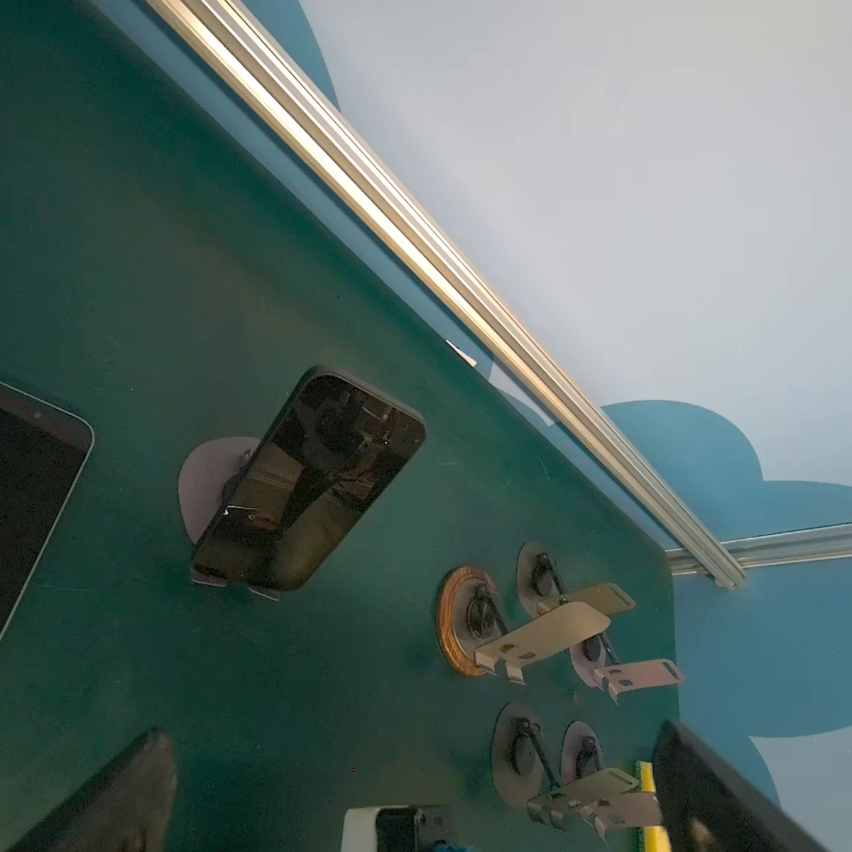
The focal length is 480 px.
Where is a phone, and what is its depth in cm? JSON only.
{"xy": [346, 436], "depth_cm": 23.3}
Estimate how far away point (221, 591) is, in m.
0.302
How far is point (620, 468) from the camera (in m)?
0.591
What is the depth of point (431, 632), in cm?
41.5
